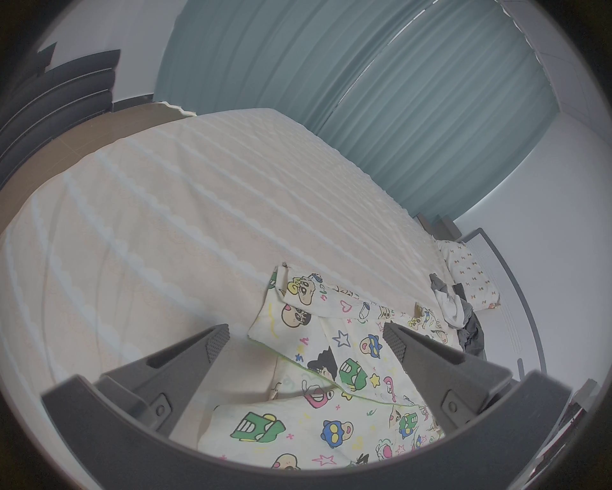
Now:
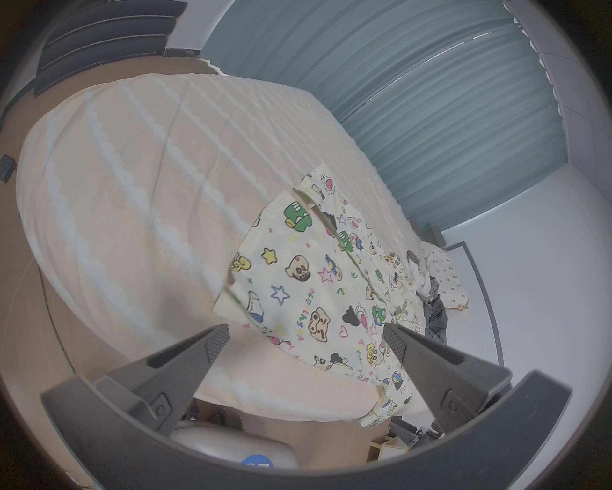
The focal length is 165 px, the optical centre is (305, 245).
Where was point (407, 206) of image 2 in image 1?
[412, 205]
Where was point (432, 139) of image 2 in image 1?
[423, 125]
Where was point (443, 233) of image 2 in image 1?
[455, 222]
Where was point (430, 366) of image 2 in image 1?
on the gripper
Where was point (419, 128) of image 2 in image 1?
[406, 116]
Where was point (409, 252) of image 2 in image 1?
[432, 276]
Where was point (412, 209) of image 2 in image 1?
[418, 206]
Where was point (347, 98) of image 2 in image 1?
[318, 103]
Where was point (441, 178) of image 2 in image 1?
[442, 165]
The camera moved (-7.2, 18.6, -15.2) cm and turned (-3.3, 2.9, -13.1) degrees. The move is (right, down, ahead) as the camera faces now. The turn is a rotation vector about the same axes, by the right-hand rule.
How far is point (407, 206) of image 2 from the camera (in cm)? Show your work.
Same point in image 1: (412, 205)
Lens distortion: too large to triangulate
Depth ≈ 161.8 cm
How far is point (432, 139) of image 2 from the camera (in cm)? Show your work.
Same point in image 1: (423, 125)
Lens distortion: too large to triangulate
Depth ≈ 106.5 cm
